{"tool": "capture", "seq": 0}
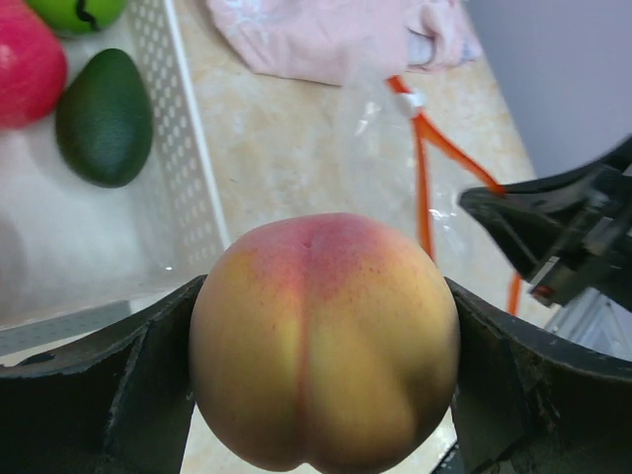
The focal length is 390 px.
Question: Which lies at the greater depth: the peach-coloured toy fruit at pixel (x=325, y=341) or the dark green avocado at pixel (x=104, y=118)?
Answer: the dark green avocado

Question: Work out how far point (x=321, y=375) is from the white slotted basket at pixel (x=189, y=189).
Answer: about 8.2in

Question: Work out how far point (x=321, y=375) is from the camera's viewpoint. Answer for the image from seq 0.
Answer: about 3.4in

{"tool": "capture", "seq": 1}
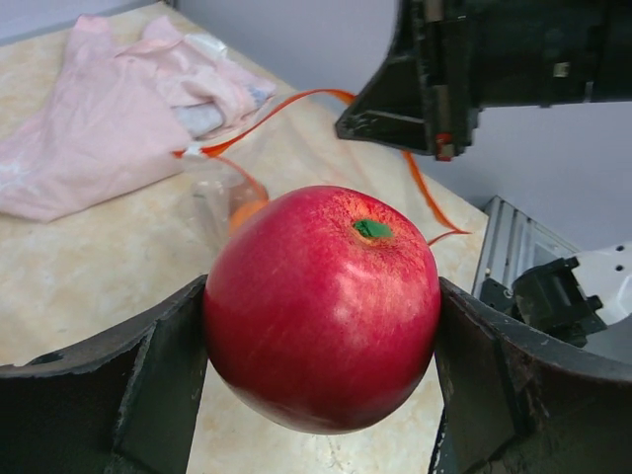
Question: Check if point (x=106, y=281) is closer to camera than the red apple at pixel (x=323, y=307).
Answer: no

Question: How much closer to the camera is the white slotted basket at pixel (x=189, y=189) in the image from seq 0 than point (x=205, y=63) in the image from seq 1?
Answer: 10.5in

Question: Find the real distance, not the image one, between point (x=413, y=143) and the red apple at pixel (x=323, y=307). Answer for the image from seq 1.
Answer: about 7.5in

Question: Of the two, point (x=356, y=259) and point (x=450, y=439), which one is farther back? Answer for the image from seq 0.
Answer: point (x=450, y=439)

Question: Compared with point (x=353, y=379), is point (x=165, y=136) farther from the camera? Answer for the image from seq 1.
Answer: yes

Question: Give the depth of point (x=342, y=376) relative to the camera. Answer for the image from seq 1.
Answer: about 3.7in

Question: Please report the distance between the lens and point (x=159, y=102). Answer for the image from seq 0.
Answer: about 11.1in

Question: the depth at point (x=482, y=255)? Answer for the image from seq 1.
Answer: about 23.9in

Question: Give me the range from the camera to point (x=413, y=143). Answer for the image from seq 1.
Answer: about 10.1in

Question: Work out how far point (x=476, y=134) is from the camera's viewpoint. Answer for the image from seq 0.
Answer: about 22.8in

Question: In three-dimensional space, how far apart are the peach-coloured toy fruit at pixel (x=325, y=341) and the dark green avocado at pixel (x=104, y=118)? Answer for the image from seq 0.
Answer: about 9.2in

